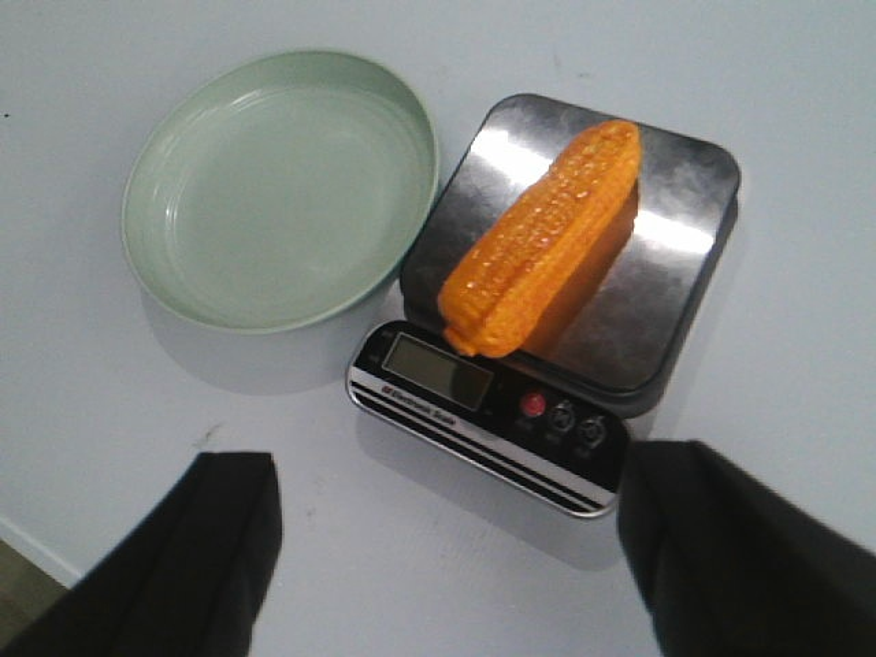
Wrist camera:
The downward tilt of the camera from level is 65 deg.
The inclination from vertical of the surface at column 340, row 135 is 87 deg.
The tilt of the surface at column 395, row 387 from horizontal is 2 deg.
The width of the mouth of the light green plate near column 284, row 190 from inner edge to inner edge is 188 mm.
